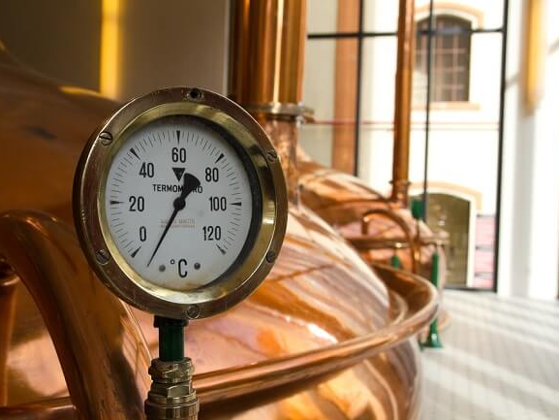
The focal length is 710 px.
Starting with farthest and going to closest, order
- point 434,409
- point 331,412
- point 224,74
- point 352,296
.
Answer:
point 224,74
point 434,409
point 352,296
point 331,412

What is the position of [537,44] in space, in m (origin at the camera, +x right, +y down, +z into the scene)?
(1.95, -1.25, 5.36)

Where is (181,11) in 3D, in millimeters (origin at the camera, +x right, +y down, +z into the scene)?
(-362, -735, 2619)

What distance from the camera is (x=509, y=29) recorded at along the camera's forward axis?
5.50 m

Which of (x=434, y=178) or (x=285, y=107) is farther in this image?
(x=434, y=178)

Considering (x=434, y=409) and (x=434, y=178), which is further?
(x=434, y=178)

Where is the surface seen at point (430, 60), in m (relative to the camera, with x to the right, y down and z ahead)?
(1.22, -1.20, 5.70)

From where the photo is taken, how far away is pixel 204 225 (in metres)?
0.44

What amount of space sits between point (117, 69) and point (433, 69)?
13.9ft

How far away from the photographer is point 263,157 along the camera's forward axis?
1.46 ft

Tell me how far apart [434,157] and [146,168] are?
5488mm

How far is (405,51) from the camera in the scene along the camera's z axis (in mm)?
3188

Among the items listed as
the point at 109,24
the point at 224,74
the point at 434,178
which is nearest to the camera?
the point at 109,24

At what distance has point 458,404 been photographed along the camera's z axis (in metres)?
2.36

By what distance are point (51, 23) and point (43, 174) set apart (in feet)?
5.01

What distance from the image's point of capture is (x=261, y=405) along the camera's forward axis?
0.66 metres

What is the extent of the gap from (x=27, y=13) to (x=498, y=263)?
14.3 feet

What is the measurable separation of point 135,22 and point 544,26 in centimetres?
417

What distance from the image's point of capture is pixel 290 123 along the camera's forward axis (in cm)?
103

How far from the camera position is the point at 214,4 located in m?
2.76

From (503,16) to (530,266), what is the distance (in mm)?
1947

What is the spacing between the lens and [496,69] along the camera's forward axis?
18.3 ft

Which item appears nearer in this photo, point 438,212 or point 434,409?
point 434,409
